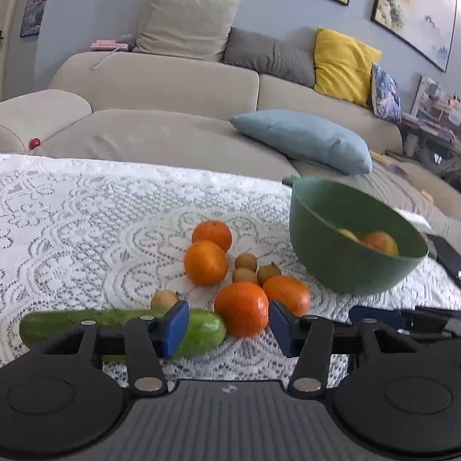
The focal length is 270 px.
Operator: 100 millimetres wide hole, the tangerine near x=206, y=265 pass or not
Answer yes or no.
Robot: Yes
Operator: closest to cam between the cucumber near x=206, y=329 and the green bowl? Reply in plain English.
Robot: Of the green bowl and the cucumber near x=206, y=329, the one nearer the lens is the cucumber.
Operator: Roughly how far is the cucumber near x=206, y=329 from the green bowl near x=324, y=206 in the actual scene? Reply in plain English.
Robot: A string stretched from the cucumber near x=206, y=329 to the green bowl near x=324, y=206 would measure 286 millimetres.
